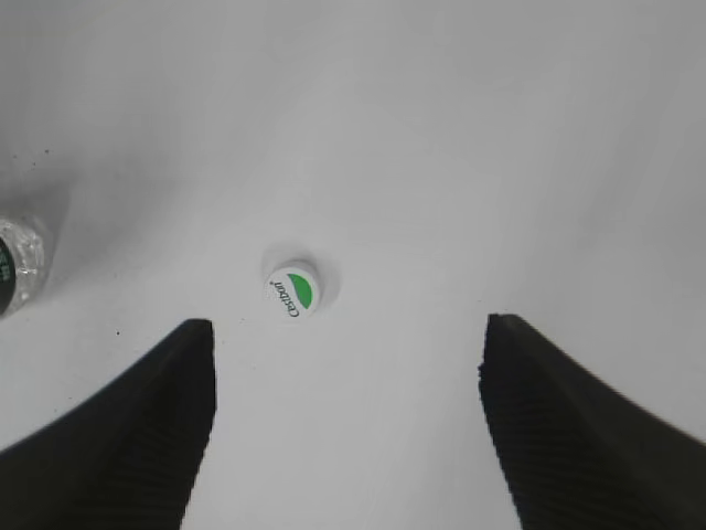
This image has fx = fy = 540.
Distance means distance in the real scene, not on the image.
The distance from the point at (389, 209) to the point at (274, 310) is 0.08 meters.
Relative to the camera, the point at (567, 339) sits at a depth of 0.29 meters.
The actual distance between the point at (330, 110) and the point at (447, 99) is close to 0.06 meters.
The point at (504, 129) is at a depth of 0.28 meters.
Seen from the camera, the point at (447, 99) lies at a depth of 0.28 meters.
Along the camera's viewing axis, the point at (274, 310) is 0.30 meters out.
The point at (504, 129) and the point at (567, 339) are 0.12 meters apart.
